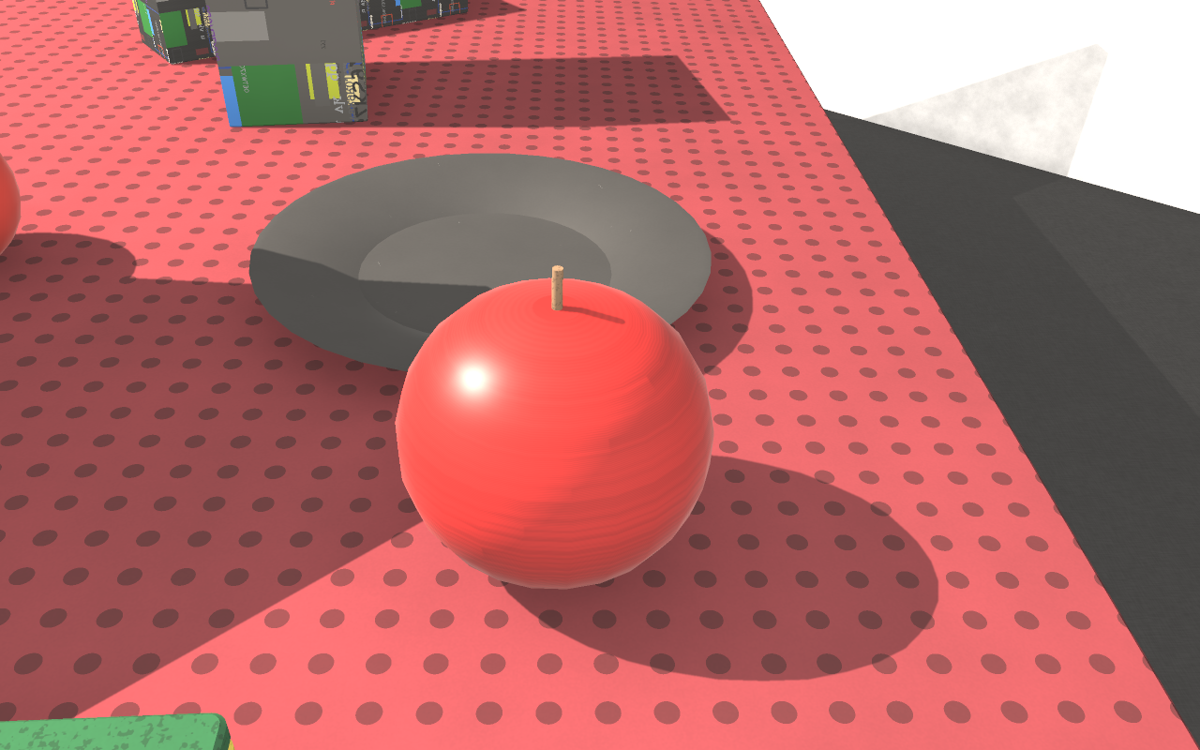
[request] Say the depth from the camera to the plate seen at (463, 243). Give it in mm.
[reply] 382 mm
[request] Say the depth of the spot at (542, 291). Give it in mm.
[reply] 226 mm
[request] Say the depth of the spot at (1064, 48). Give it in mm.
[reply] 2047 mm
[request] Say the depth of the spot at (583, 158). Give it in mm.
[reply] 463 mm
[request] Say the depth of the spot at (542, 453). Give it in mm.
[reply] 201 mm
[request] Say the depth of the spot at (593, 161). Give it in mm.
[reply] 461 mm
